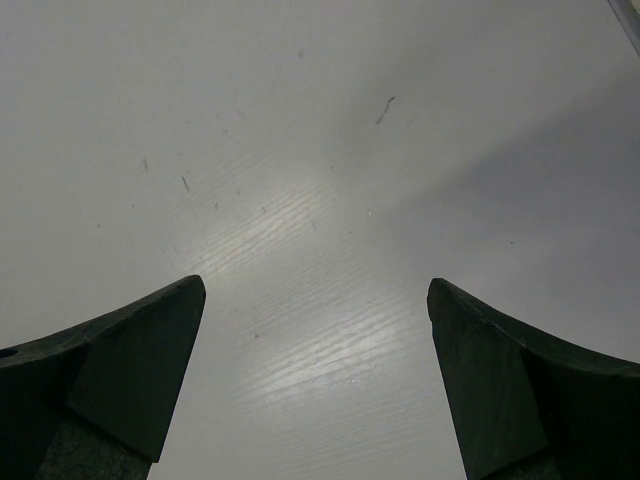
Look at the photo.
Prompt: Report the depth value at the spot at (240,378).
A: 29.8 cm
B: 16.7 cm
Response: A: 29.8 cm

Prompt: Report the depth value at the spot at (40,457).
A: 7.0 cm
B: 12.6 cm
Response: A: 7.0 cm

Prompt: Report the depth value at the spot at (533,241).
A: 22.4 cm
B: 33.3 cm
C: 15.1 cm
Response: A: 22.4 cm

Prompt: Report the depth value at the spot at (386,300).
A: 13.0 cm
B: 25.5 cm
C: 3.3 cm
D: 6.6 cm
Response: B: 25.5 cm

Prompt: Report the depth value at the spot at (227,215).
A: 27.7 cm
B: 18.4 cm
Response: A: 27.7 cm

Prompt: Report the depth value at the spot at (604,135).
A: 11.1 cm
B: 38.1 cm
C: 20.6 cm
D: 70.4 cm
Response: C: 20.6 cm

